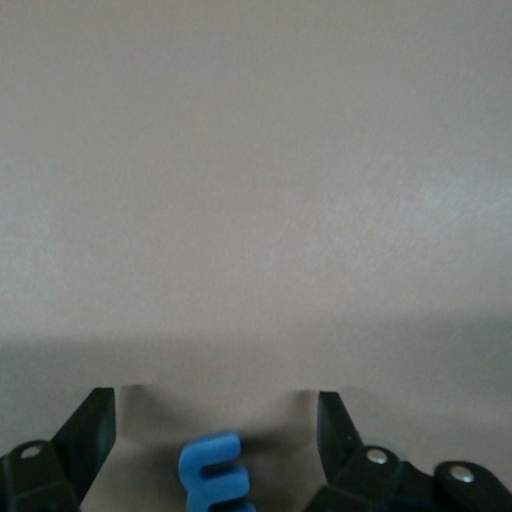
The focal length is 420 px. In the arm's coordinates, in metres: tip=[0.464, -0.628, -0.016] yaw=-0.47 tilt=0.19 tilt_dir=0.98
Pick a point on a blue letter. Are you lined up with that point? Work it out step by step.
Blue letter: pixel (214, 473)
Going straight down, the gripper lands at: (216, 416)
Gap right in the picture ≈ 0.000 m
Gap up in the picture ≈ -0.015 m
Picture right, in the arm's axes = (cos(yaw), sin(yaw)) = (cos(-0.47), sin(-0.47)) = (0.892, -0.453)
Picture up, in the arm's axes = (-sin(yaw), cos(yaw)) = (0.453, 0.892)
Move = gap right × picture right + gap up × picture up = 0.000 × (0.892, -0.453) + (-0.015) × (0.453, 0.892) = (-0.007, -0.013) m
Goal = tip + move = (0.464, -0.628) + (-0.007, -0.013) = (0.457, -0.641) m
Length of the move = √((-0.007)² + (-0.013)²) = 0.015 m
Lined up (within 0.02 m)? 0.015 < 0.02, so yes
